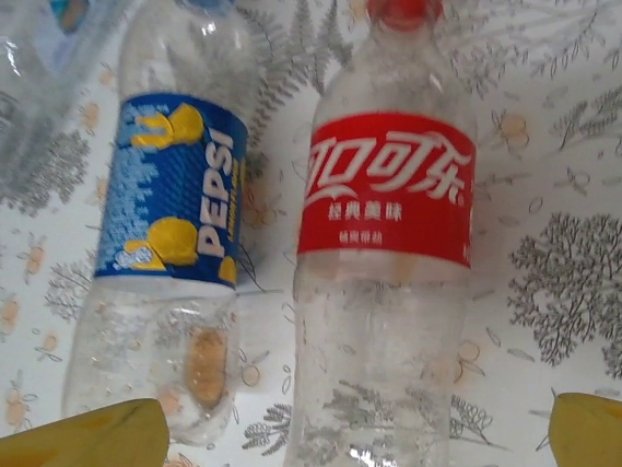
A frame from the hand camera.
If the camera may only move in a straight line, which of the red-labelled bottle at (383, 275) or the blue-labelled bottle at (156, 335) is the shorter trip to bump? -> the red-labelled bottle
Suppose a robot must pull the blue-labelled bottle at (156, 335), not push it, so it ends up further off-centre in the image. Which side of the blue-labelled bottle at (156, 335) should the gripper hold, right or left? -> left
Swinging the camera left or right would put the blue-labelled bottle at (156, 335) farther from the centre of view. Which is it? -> right
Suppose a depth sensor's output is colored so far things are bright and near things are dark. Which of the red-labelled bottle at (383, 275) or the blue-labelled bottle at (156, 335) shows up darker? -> the red-labelled bottle
